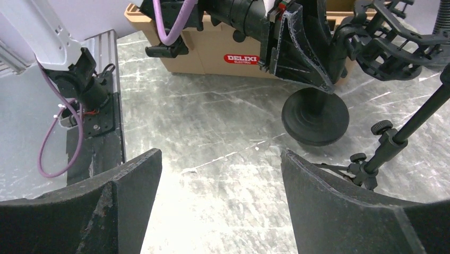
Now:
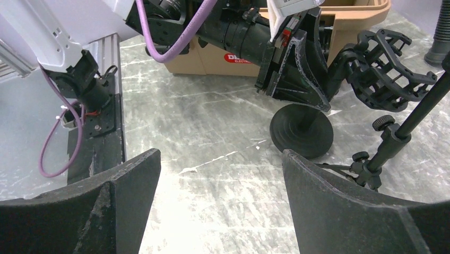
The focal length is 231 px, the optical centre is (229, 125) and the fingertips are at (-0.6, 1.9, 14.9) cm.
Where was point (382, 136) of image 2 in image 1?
[380, 140]
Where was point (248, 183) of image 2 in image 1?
[248, 184]
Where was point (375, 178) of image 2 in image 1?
[372, 179]
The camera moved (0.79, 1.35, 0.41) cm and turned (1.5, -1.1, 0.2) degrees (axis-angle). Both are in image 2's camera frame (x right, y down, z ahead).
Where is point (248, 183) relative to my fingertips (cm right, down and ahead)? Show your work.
Match in image 1: (248, 184)
Lens distortion: small
Without the rotation = (248, 184) rotated by (-1.5, 1.1, -0.2) degrees = (253, 191)
Disparity in y = 191 - 183 = 8 px, too small to triangulate
Depth by eye: about 39.7 cm
Right of the camera: about 3.4 cm
Down from the camera: about 9.9 cm
From the fingertips = (right, down, depth) - fingertips = (3.4, 9.9, 39.7) - (-0.6, 1.9, 14.9) = (4.0, 8.0, 24.8) cm
Between the fingers? no
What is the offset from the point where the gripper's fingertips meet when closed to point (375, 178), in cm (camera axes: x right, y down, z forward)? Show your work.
Match in image 1: (372, 179)
Lens distortion: small
Without the rotation = (372, 179) rotated by (-1.5, 1.1, -0.2) degrees = (379, 186)
Disparity in y = 186 - 178 = 8 px, too small to triangulate
Depth by eye: about 30.1 cm
Right of the camera: about 19.4 cm
Down from the camera: about 7.0 cm
From the fingertips = (right, down, depth) - fingertips = (19.4, 7.0, 30.1) - (-0.6, 1.9, 14.9) = (20.0, 5.1, 15.2) cm
Between the fingers? no
